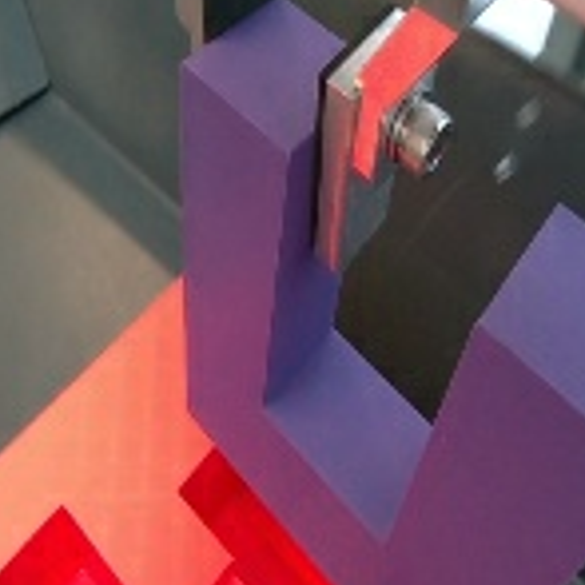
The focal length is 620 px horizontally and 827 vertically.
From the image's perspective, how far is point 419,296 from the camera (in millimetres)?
317

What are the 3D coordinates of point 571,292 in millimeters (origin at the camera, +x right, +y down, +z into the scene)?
(49, 0, 112)

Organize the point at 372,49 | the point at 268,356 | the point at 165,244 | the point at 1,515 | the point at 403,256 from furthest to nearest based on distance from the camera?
1. the point at 165,244
2. the point at 403,256
3. the point at 1,515
4. the point at 268,356
5. the point at 372,49

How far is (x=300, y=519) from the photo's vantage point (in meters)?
0.180

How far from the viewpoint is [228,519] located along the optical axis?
0.955ft

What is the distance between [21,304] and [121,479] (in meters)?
0.149

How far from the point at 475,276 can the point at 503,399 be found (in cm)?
19.5

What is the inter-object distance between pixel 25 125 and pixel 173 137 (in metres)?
0.126

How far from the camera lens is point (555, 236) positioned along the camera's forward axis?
0.118 m

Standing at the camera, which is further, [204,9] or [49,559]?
[49,559]

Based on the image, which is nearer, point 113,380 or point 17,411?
point 113,380

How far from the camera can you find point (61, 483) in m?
0.244

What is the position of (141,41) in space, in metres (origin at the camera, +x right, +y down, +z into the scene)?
(-0.095, -0.118, 0.386)

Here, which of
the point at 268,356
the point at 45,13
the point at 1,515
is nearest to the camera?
the point at 268,356

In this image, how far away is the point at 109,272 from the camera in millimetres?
373

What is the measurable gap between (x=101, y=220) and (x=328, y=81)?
1.004 feet

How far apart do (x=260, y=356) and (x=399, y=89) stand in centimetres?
6.6

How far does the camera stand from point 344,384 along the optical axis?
0.176 metres

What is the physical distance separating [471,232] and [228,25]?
0.603ft

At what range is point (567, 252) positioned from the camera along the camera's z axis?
116 millimetres

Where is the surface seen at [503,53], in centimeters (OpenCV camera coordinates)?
(8.8, -7.5, 26.5)

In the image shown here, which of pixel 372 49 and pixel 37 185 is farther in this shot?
pixel 37 185

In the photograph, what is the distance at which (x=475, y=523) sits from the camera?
0.419 feet
